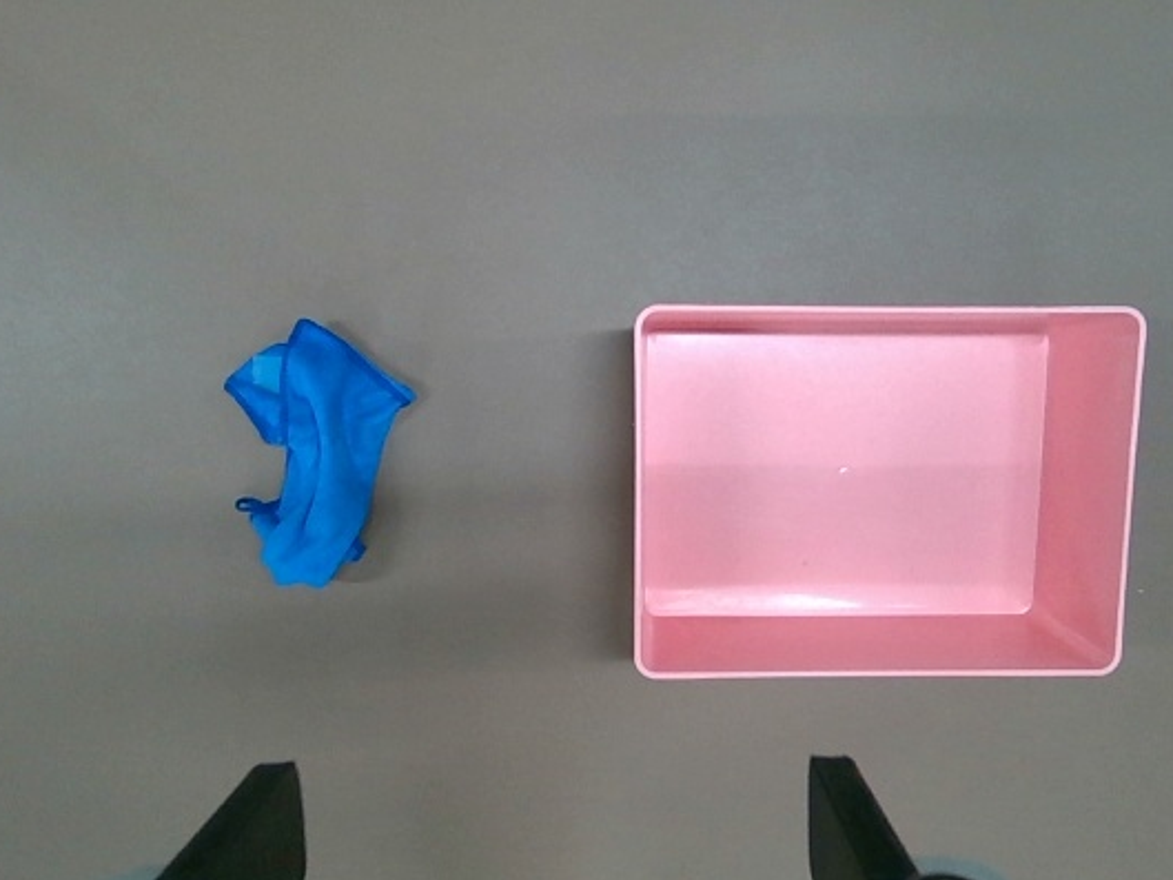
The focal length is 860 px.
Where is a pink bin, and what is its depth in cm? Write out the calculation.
Position in the image: (885, 490)
Endpoints: (637, 492), (1131, 492)
Apparent span = 1131 - 637 = 494 px
Real span ≈ 33.4 cm
Distance from the camera = focal length × real span / apparent span = 860 × 33.4 / 494 = 58.1 cm
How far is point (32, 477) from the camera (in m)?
0.645
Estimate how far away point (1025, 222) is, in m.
0.619
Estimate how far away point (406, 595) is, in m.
0.657
